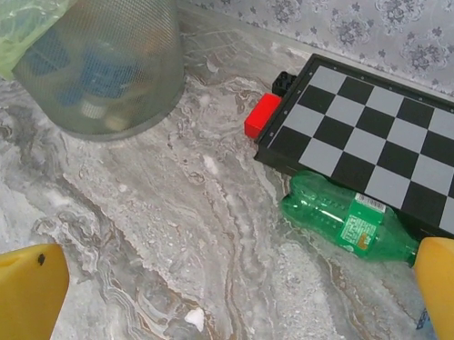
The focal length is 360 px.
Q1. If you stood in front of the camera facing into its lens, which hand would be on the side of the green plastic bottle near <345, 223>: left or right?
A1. left

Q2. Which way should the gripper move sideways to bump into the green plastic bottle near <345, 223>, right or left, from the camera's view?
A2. right

